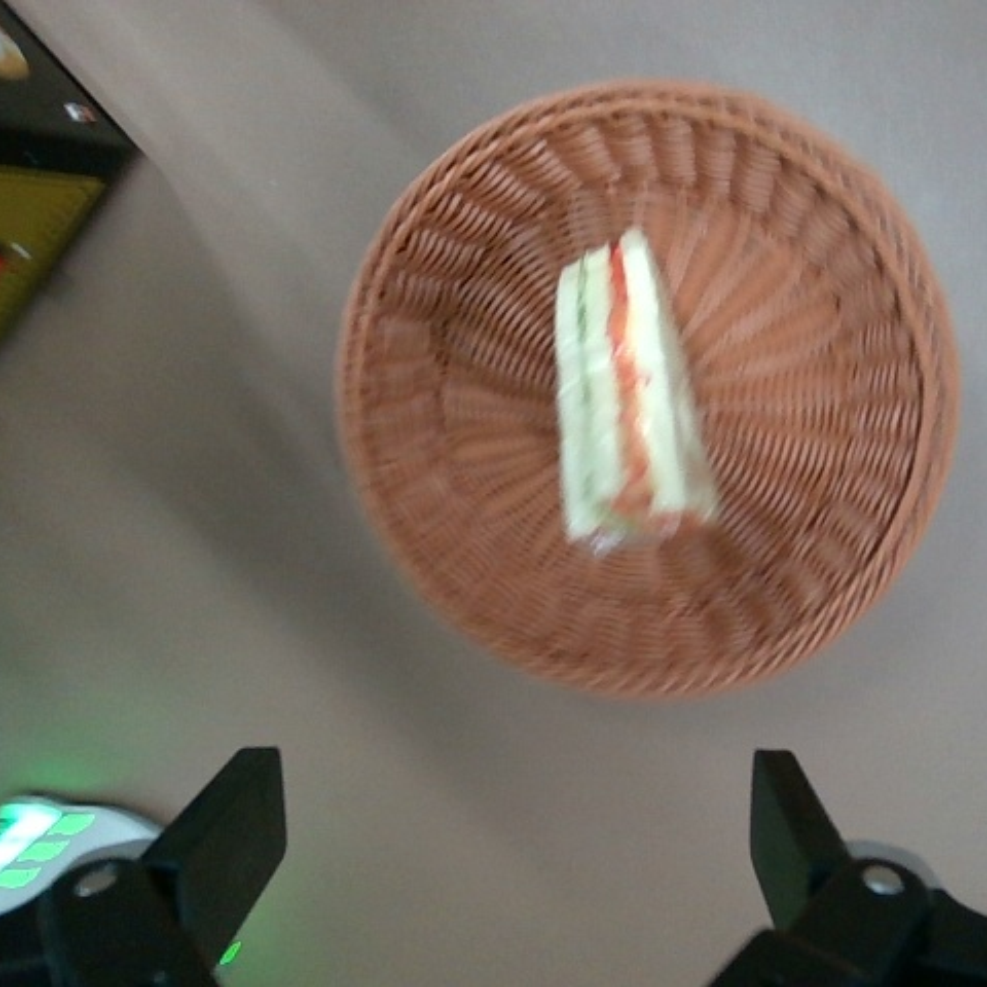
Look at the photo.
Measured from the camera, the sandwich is 33.0cm away.
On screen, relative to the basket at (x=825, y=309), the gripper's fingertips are lower.
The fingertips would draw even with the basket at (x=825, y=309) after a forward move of 24.1cm.
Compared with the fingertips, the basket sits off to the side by 13.0cm right.
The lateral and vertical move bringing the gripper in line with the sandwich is 3.2cm right and 6.9cm up.
